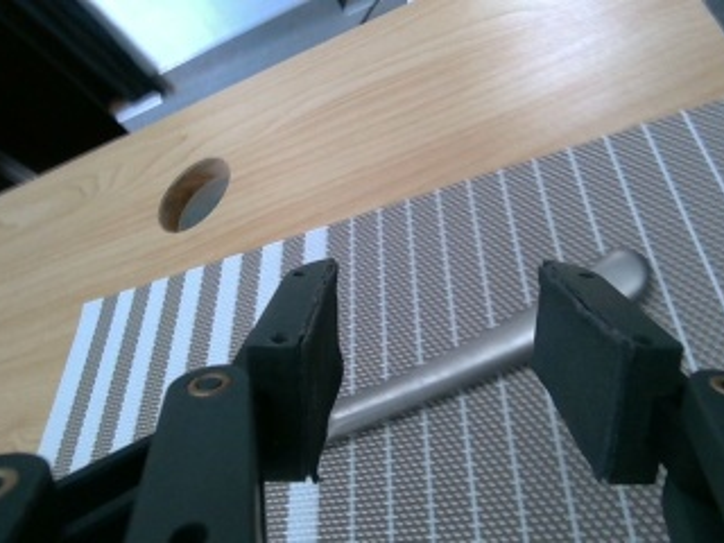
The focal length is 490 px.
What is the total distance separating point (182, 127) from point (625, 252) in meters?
0.275

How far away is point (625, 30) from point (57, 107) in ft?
4.751

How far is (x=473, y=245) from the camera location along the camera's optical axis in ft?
0.574

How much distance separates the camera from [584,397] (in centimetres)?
7.7

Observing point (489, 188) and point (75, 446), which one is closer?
point (489, 188)

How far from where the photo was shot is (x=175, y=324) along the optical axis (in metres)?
0.230

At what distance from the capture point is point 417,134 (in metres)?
0.216

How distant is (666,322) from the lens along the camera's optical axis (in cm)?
13.3

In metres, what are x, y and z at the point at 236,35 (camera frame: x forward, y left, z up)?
(1.701, 0.425, 0.807)

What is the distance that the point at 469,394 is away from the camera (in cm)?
15.0

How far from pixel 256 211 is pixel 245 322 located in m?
0.060

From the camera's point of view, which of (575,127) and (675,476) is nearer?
(675,476)

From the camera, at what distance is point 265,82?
298mm

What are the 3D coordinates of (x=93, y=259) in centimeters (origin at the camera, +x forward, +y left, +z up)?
(29.2, 15.3, 0.7)

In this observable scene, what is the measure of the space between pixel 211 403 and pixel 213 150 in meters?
0.247

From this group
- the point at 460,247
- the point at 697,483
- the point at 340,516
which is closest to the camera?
the point at 697,483

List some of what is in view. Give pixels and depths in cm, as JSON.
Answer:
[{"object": "handle", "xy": [460, 367], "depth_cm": 14.9}, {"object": "mat", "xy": [709, 204], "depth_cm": 14.2}]

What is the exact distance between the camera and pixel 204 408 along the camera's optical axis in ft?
0.214
